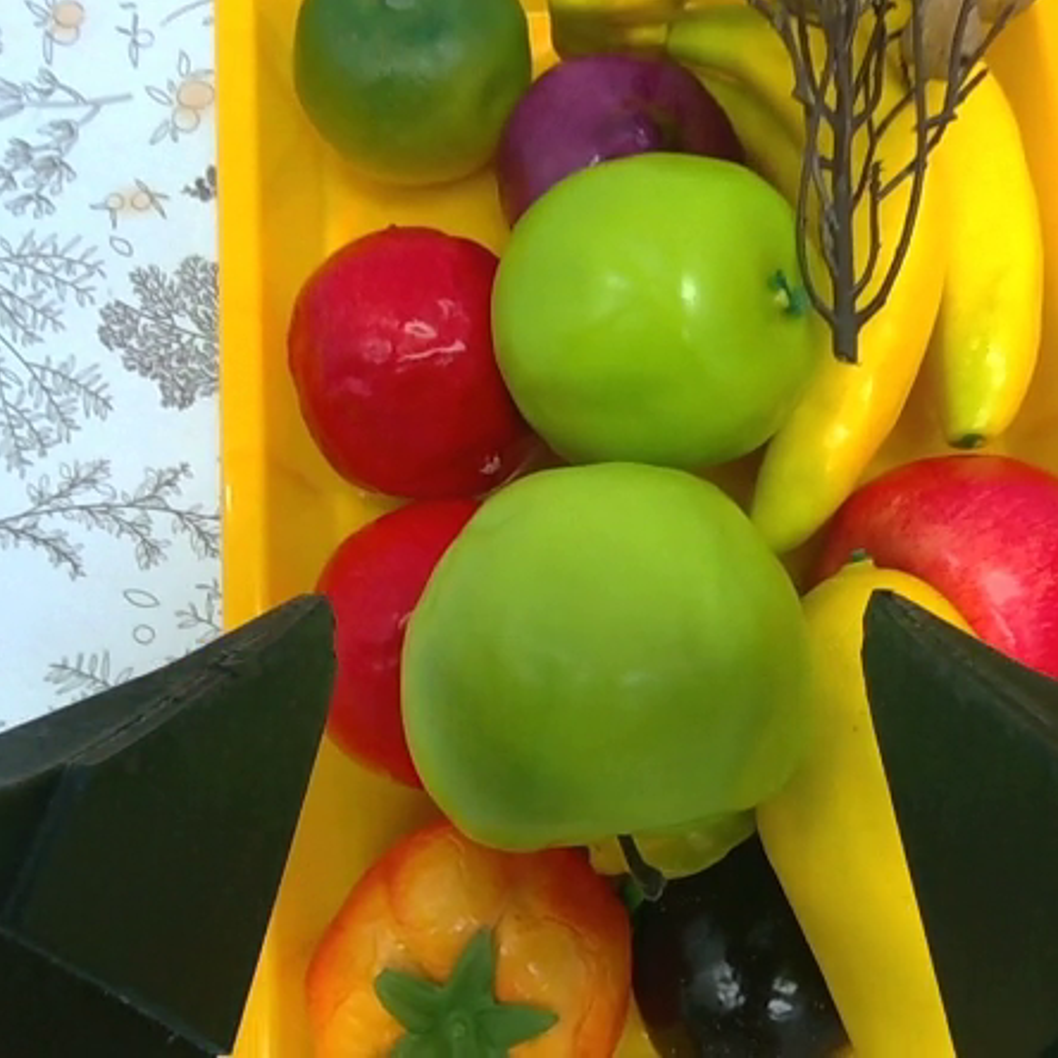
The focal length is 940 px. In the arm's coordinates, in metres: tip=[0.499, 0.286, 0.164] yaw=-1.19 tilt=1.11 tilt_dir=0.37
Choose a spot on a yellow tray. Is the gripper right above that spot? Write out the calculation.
Yellow tray: at (296, 206)
Spot straight below the gripper: (597, 620)
Offset right in the image ≈ -0.091 m
Offset up in the image ≈ 0.136 m
Image right, in the arm's axes = (cos(yaw), sin(yaw)) = (cos(-1.19), sin(-1.19)) = (0.372, -0.928)
Image up, in the arm's axes = (-sin(yaw), cos(yaw)) = (0.928, 0.372)
Move = offset right * image right + offset up * image up = -0.091 * (0.372, -0.928) + 0.136 * (0.928, 0.372) = (0.092, 0.135) m
Goal = tip + move = (0.499, 0.286) + (0.092, 0.135) = (0.591, 0.421) m
Length of the move = sqrt(0.092^2 + 0.135^2) = 0.163 m
Lined up (within 0.02 m)? 0.163 >= 0.02, so no
